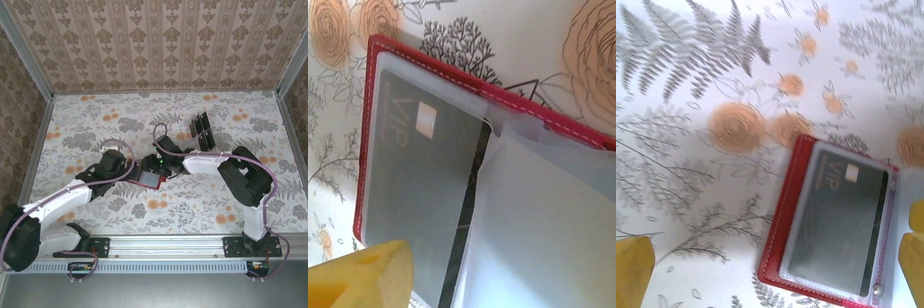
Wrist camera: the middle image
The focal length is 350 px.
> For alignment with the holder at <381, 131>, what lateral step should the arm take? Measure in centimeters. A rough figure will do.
That's 5 cm to the left.
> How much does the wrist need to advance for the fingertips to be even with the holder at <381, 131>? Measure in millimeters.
About 54 mm along the axis.
